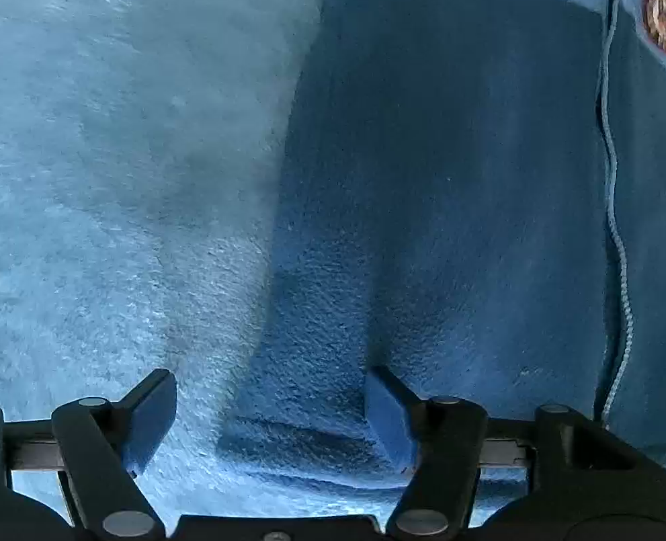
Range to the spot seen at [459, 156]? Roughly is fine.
199 millimeters
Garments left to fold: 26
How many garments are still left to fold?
There are 26 garments left to fold.
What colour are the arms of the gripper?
The gripper's arms are black.
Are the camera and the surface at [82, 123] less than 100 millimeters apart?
no
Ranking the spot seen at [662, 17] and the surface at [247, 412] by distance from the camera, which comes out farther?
the spot seen at [662, 17]
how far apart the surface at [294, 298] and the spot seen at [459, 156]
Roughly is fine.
92 millimeters
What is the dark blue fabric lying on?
A lighter blue, fuzzy surface.
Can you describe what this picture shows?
A two-fingered gripper is held over a piece of soft cloth with a cord-like line along it, spread on a fuzzy surface.
